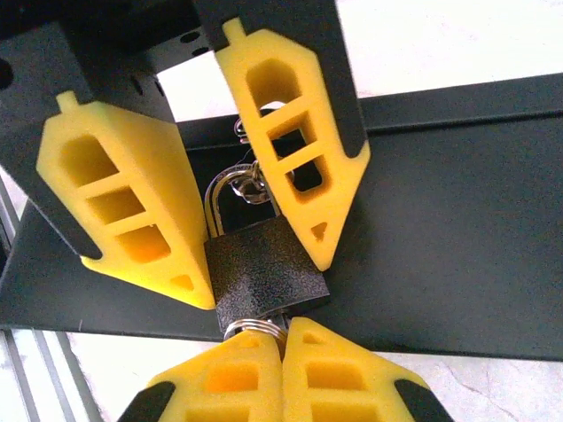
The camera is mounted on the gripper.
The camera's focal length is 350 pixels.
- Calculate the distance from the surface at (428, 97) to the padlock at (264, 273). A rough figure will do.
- approximately 82 mm
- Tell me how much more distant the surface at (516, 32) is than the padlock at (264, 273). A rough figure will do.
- approximately 232 mm
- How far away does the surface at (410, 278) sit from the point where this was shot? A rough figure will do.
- approximately 102 mm
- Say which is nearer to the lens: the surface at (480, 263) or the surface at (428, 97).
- the surface at (480, 263)
